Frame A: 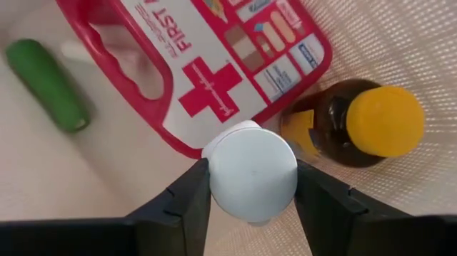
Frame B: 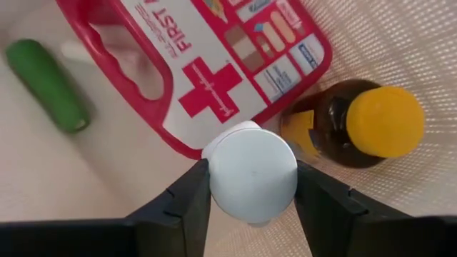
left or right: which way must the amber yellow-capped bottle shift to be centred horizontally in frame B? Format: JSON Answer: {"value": "left"}
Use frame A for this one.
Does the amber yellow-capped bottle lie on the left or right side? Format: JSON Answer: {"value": "right"}
